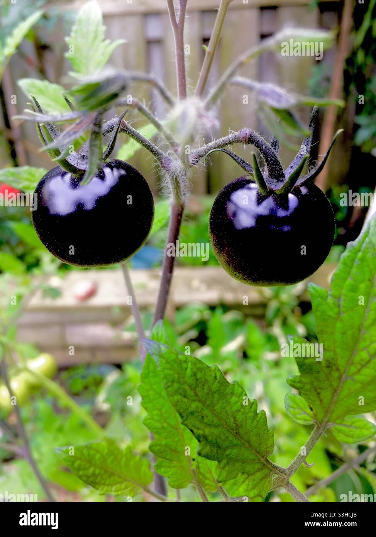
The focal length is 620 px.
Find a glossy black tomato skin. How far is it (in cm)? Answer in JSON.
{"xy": [270, 233], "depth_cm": 23.0}
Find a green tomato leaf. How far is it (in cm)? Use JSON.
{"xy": [166, 425], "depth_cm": 26.0}
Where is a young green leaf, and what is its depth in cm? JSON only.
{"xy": [344, 339], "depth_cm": 24.3}
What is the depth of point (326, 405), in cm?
25.1
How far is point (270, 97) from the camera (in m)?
0.205
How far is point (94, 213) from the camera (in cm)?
23.0
